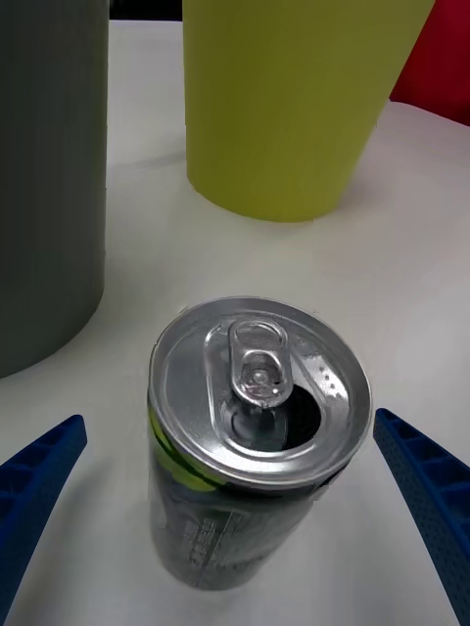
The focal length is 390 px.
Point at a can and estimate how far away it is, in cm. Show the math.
Position in the image: (242, 423)
Endpoints: (150, 444), (362, 442)
Size in pixels = √((362 - 150)² + (444 - 442)²) = 212 px
Real size ≈ 4.7 cm
Distance = focal length · real size / size in pixels = 390 · 4.7 / 212 = 8.6 cm
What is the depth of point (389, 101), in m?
0.692
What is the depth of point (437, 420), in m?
0.213
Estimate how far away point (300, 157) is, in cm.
29.4
